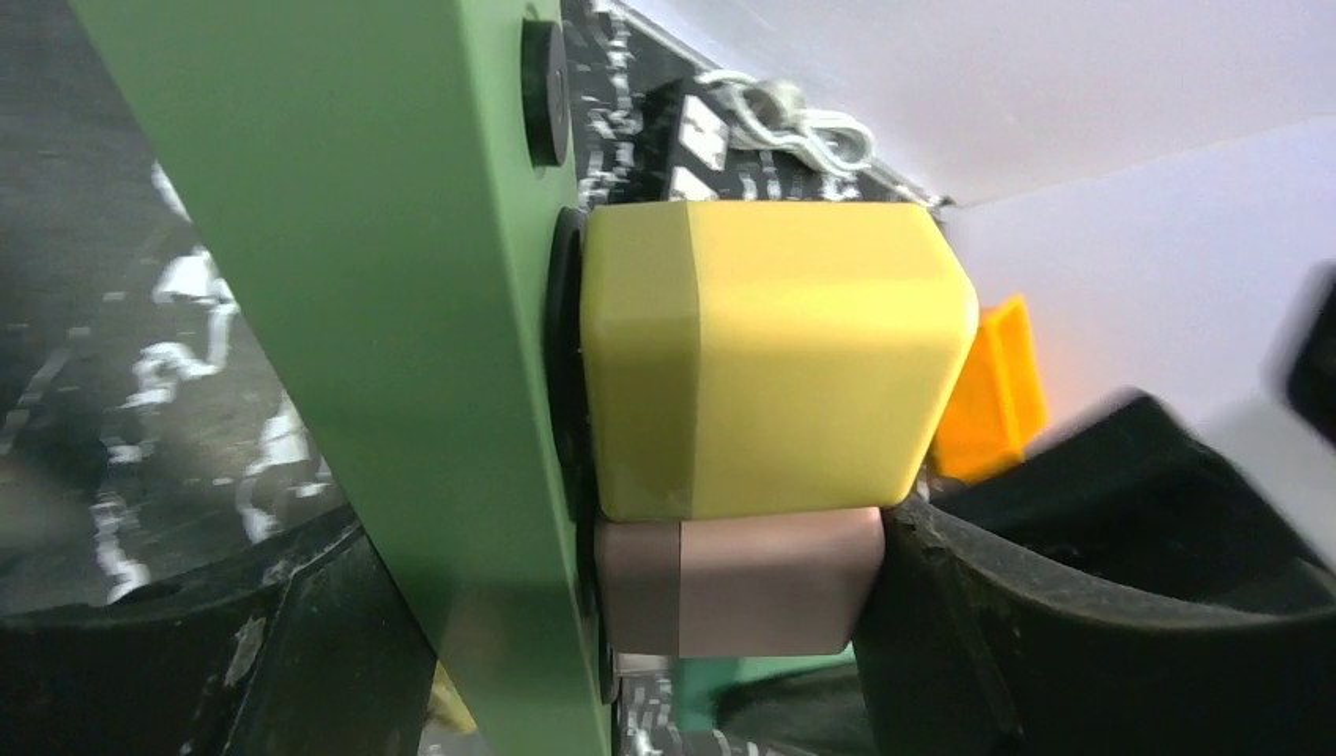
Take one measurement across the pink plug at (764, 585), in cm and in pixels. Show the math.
Real size ~ 4.1 cm
Edges: (605, 595), (874, 579)
Apparent size = sqrt((874 - 605)**2 + (595 - 579)**2) = 269 px
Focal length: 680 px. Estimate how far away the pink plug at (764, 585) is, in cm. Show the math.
Depth = focal length * real size / apparent size = 680 * 4.1 / 269 = 10.4 cm
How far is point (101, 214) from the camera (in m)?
0.209
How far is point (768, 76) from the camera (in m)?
0.506
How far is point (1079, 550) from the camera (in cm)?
17.5
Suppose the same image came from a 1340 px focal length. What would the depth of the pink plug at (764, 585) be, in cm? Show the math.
Depth = focal length * real size / apparent size = 1340 * 4.1 / 269 = 20.4 cm
